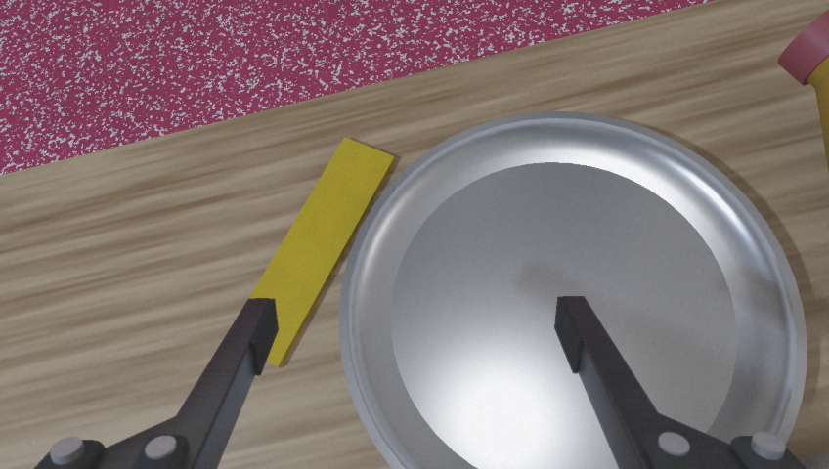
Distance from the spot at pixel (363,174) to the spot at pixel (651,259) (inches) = 5 inches
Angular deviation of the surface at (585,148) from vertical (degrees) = 68 deg
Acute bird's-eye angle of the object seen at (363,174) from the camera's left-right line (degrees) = 63 deg
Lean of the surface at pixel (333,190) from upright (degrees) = 90 deg
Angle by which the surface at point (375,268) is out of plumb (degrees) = 65 deg
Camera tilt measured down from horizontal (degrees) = 68 deg
